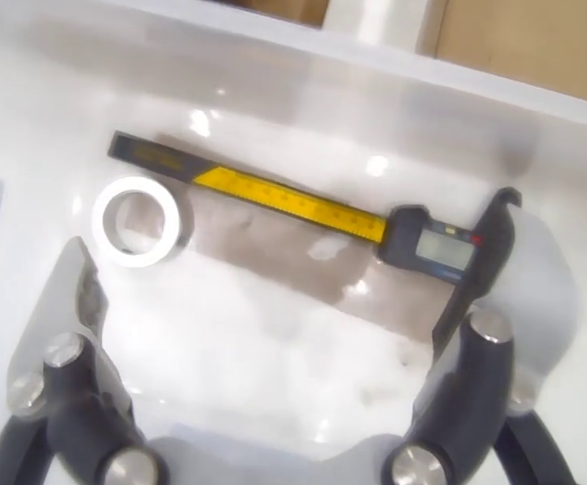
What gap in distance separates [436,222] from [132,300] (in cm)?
17.8

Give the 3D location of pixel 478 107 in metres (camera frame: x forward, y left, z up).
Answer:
(0.133, -0.066, 0.048)

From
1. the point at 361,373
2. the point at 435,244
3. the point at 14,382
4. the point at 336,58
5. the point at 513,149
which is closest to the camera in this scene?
the point at 14,382

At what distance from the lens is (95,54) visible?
182 millimetres

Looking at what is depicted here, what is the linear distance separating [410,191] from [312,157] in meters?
0.060

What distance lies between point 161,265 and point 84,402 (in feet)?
0.505

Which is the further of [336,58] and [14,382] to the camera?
[336,58]

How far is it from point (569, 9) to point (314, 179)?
18.7 centimetres

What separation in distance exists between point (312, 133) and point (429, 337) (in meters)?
0.136

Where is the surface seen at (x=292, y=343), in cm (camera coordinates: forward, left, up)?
(22.4, 0.1, -5.9)

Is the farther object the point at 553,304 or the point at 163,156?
the point at 163,156

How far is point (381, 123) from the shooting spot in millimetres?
216

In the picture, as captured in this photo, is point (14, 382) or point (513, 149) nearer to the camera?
point (14, 382)

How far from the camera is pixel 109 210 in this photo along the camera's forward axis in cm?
20.6

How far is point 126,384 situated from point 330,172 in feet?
0.567

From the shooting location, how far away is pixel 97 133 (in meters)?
0.216

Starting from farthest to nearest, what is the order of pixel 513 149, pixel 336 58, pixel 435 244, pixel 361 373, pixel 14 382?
pixel 361 373 → pixel 435 244 → pixel 513 149 → pixel 336 58 → pixel 14 382

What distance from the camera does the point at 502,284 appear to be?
8.8 cm

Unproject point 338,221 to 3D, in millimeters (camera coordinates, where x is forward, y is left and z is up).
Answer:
(211, -24, 11)

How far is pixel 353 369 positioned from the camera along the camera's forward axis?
22.5cm

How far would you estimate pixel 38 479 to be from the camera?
0.248 feet

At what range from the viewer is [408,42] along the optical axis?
21.6cm

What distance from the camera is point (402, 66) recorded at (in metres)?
0.121
